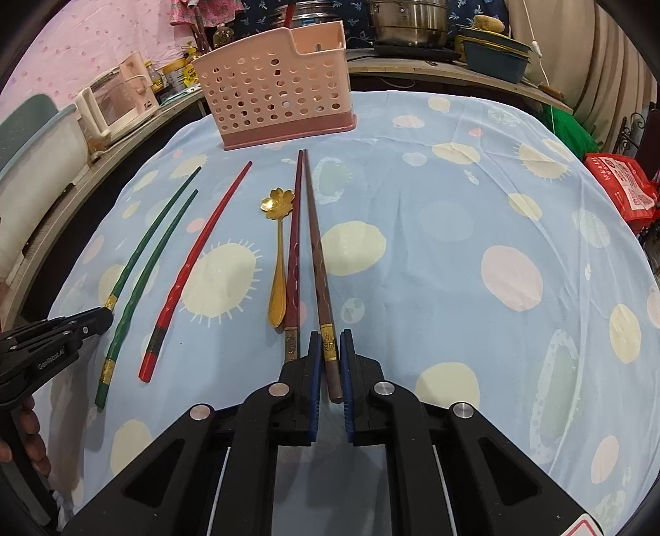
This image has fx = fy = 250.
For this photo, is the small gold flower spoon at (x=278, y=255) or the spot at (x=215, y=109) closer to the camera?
the small gold flower spoon at (x=278, y=255)

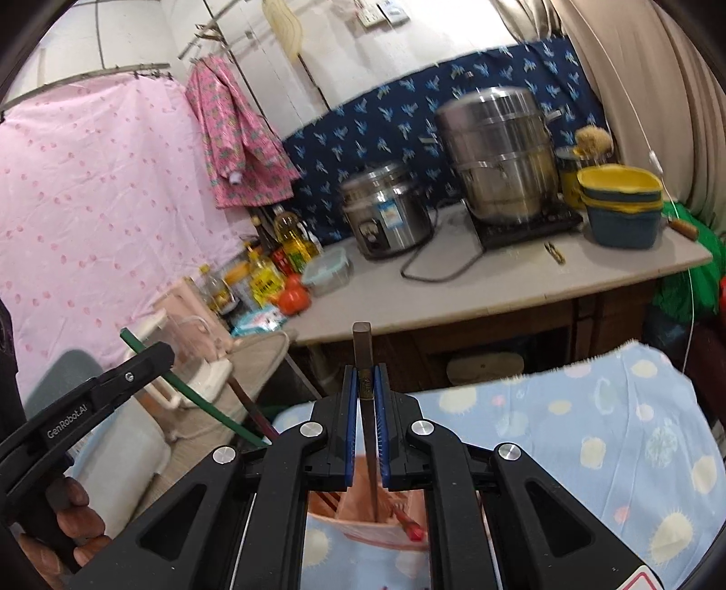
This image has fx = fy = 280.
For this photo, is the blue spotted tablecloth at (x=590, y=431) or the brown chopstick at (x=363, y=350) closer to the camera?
the brown chopstick

